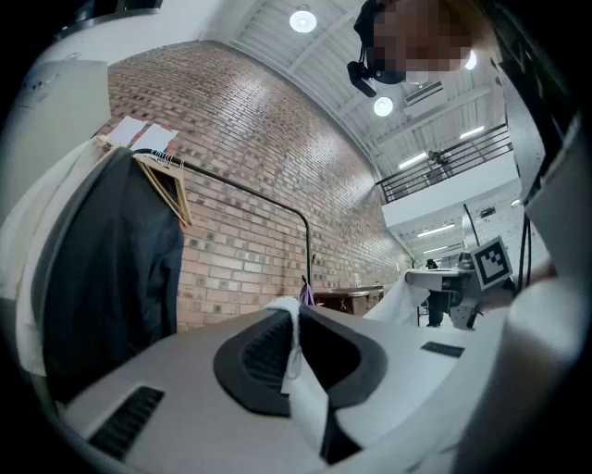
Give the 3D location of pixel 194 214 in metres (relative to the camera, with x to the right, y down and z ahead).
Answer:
(-0.536, -0.096, 0.648)

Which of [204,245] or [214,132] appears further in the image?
[214,132]

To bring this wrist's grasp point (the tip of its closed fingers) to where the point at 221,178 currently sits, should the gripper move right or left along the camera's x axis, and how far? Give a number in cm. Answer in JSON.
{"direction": "left", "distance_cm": 36.2}

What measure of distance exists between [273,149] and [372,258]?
203.2cm

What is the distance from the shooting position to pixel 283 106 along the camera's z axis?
5.372 ft

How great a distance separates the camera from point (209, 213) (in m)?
0.704

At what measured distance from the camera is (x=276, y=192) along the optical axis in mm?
1071

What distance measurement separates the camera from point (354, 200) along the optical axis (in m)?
2.146

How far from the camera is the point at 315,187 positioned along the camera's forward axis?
1469 millimetres

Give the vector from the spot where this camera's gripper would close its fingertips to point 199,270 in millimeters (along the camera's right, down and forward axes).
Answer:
(-481, 137, 486)

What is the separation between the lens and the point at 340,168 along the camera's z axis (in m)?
2.181

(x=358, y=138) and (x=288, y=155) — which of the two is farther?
(x=358, y=138)

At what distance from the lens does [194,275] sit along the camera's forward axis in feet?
1.893

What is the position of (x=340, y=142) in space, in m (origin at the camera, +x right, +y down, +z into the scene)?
(1.058, -2.094, 2.824)

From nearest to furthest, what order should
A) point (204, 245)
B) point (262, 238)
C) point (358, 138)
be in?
point (204, 245) < point (262, 238) < point (358, 138)

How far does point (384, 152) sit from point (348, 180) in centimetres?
442.2

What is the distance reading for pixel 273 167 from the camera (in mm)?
1130

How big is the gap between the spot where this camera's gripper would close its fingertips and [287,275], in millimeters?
859

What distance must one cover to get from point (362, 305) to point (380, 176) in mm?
5204

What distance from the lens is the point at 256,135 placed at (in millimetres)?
1113

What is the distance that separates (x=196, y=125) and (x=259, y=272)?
1151mm

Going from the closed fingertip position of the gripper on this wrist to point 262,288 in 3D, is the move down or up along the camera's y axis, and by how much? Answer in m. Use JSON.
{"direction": "down", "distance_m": 0.283}

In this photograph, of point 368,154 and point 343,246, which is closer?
point 343,246

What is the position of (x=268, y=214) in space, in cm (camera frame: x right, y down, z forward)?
(-18.7, -12.7, 96.9)

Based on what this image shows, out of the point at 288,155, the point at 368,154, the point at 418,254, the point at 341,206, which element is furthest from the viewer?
the point at 418,254

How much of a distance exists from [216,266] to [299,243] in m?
0.616

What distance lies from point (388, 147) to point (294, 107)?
4.752 metres
